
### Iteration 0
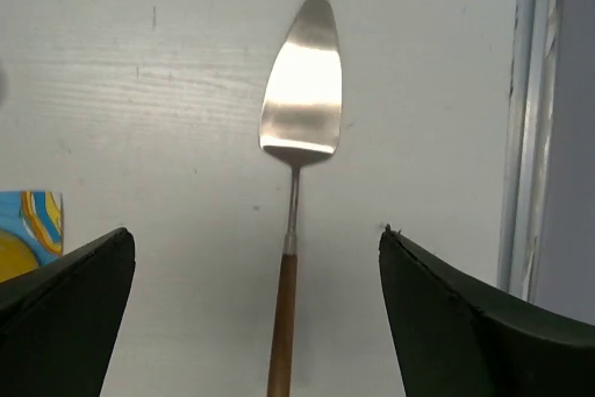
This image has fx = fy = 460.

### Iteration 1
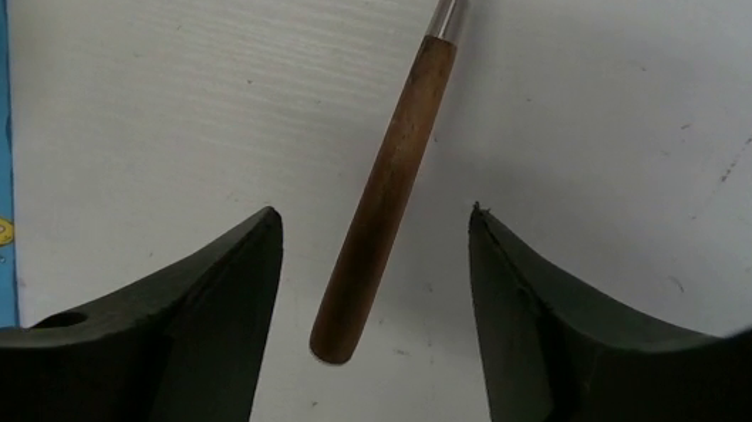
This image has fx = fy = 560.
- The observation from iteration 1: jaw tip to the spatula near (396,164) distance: 2 centimeters
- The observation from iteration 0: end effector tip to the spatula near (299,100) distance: 20 centimeters
